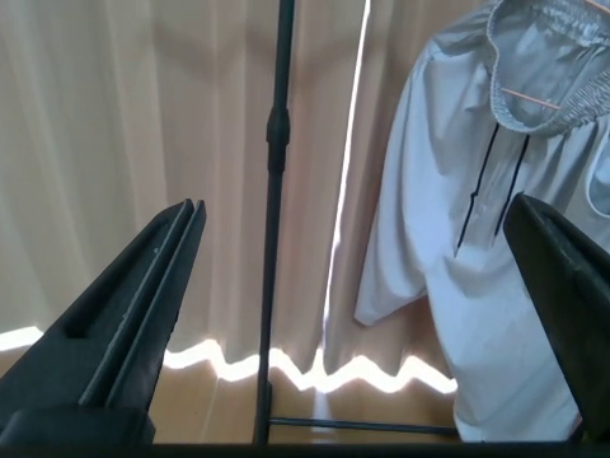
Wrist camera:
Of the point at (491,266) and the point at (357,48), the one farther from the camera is the point at (357,48).
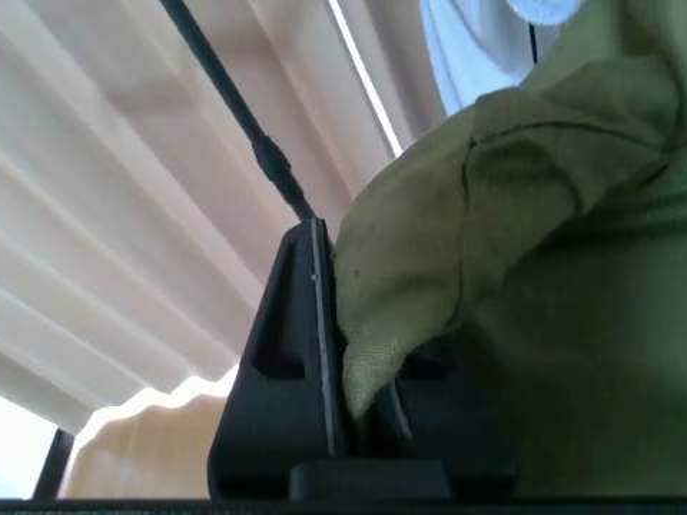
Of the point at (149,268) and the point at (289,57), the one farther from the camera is the point at (149,268).
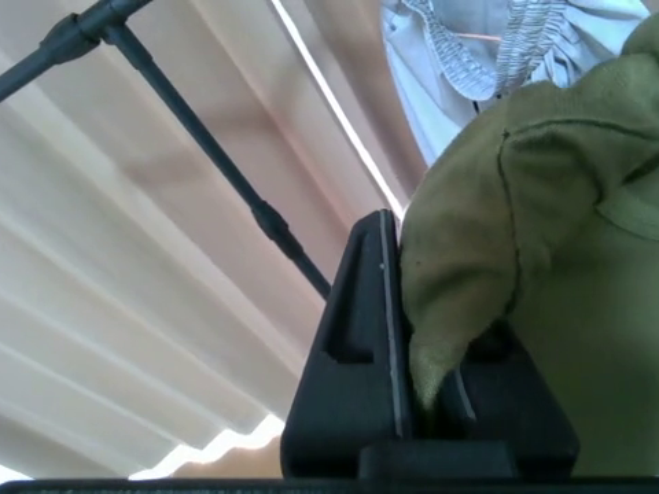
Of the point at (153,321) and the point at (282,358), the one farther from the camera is the point at (282,358).
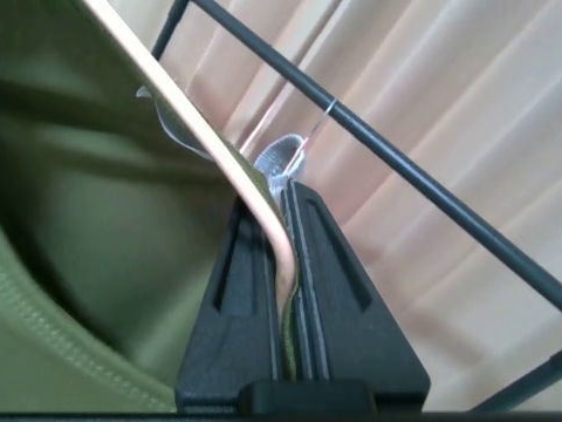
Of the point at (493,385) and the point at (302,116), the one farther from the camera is the point at (302,116).
